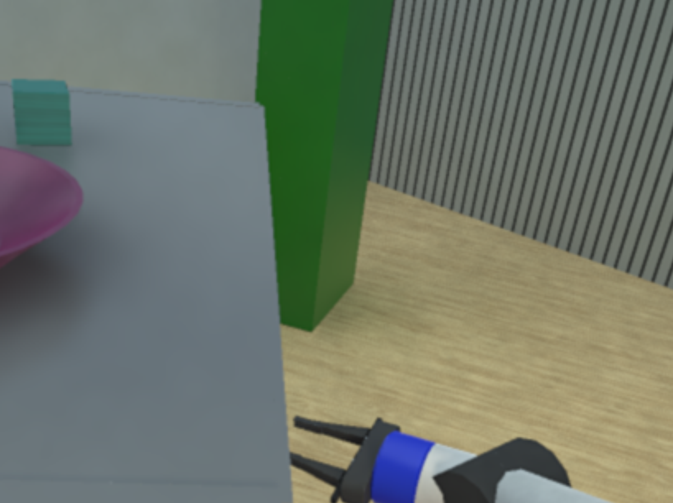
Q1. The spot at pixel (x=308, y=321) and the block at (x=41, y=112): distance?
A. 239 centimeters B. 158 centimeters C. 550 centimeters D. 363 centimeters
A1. A

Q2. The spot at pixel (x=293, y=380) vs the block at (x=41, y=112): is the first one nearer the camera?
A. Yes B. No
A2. B

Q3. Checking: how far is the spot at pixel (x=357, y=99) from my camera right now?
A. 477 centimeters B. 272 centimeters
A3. B

